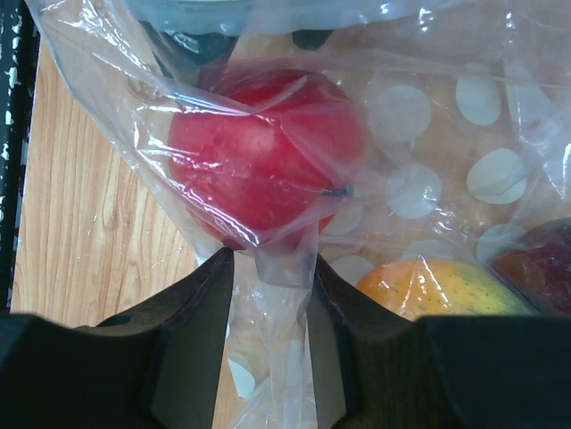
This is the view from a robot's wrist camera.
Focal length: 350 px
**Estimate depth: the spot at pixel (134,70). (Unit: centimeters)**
18.2 centimeters.

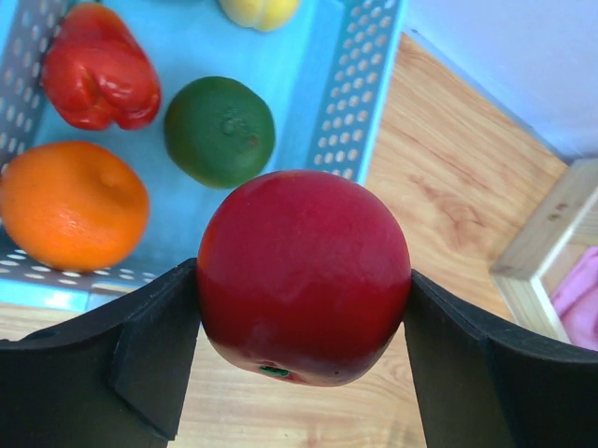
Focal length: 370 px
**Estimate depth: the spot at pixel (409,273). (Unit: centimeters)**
12.6 centimeters.

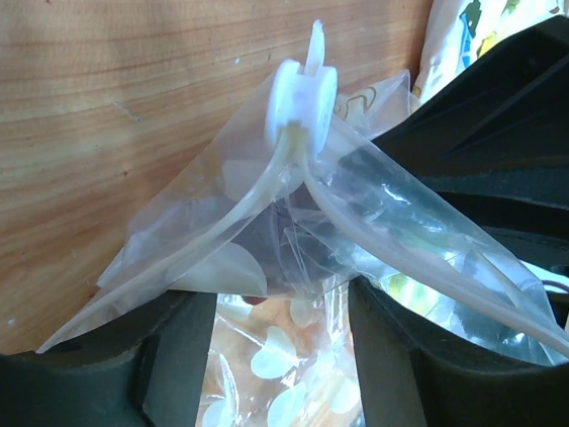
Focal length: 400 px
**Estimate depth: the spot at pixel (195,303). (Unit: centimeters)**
11.3 centimeters.

